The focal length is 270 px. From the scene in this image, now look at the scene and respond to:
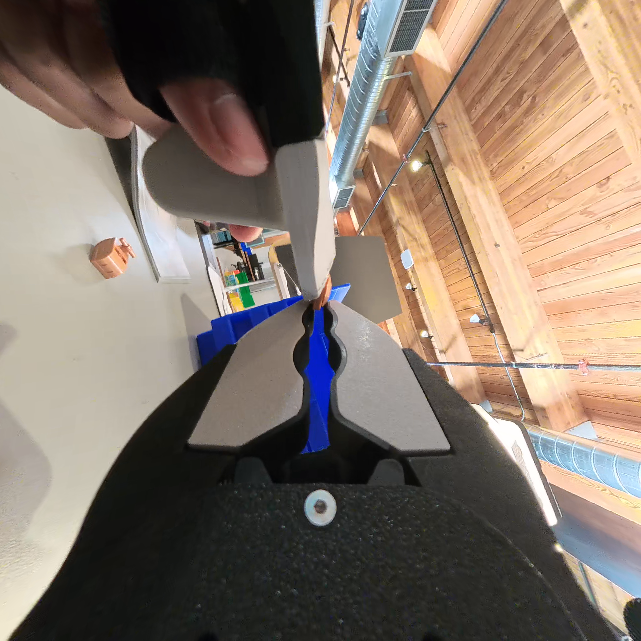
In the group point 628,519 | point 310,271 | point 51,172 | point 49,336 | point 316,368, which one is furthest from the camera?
point 628,519

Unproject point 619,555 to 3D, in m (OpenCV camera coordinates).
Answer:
(1.834, 1.441, 1.648)

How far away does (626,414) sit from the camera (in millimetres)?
2177

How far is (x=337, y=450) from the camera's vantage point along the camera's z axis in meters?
0.077

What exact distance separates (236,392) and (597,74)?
256.7cm

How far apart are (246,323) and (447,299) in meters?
3.973

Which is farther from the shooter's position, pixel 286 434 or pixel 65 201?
pixel 65 201

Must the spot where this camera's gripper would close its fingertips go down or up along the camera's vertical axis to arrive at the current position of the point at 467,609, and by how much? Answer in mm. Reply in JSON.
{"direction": "down", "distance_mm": 51}

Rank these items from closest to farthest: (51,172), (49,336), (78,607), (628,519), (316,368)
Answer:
(78,607)
(49,336)
(51,172)
(316,368)
(628,519)

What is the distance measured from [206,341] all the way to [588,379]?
327.2 centimetres

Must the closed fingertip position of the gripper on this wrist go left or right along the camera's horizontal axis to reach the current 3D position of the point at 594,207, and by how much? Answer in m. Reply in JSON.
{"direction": "right", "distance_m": 2.037}

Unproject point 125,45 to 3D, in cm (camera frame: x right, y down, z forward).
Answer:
(-4.6, -6.5, 6.4)

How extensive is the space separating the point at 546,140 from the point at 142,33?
3.134 meters

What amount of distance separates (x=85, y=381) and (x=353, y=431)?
152mm

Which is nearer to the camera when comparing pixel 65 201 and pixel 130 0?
pixel 130 0

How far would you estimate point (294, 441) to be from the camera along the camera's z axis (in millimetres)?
72

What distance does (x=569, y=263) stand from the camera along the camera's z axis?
2.270 m

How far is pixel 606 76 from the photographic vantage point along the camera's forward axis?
4.884 ft

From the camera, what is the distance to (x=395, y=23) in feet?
7.272

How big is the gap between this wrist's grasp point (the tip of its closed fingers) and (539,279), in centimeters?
320.0

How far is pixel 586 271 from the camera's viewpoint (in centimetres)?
216.7

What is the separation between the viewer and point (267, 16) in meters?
0.062

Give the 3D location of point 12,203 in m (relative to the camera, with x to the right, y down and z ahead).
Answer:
(-0.148, -0.056, 0.129)

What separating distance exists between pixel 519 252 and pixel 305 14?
3282 mm

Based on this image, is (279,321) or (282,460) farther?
(279,321)

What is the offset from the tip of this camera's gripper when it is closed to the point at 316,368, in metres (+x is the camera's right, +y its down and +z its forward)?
(-0.004, 0.070, 0.197)

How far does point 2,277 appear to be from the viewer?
113mm
